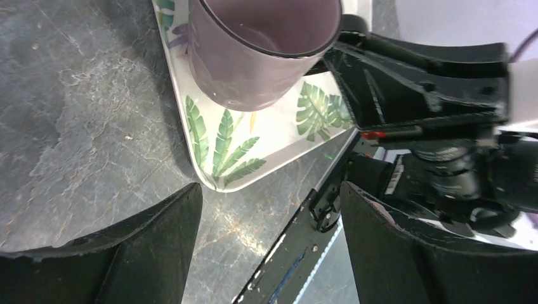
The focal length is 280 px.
The straight-line distance between the gripper tips and the mug at (260,50) is 7.1 centimetres.
